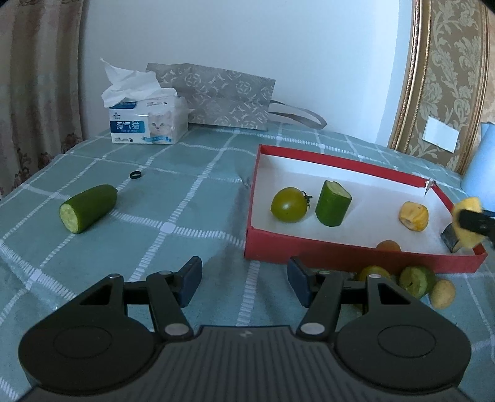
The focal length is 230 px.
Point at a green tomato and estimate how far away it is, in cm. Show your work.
Position in the image: (289, 204)
Edge pixels: (282, 222), (297, 188)
Span in pixels = sqrt((297 - 282)^2 + (222 - 188)^2) = 37 px
Physical span: about 3.6 cm
Distance from the camera = focal length * physical span / span in pixels = 230 * 3.6 / 37 = 22.4 cm
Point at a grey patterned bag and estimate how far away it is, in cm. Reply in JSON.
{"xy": [225, 99], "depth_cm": 45.5}
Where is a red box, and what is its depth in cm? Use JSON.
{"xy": [337, 250], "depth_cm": 17.1}
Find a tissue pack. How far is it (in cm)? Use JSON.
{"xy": [148, 121], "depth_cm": 34.8}
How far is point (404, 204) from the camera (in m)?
0.269
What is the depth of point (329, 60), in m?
0.612
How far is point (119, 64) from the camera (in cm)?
68.4
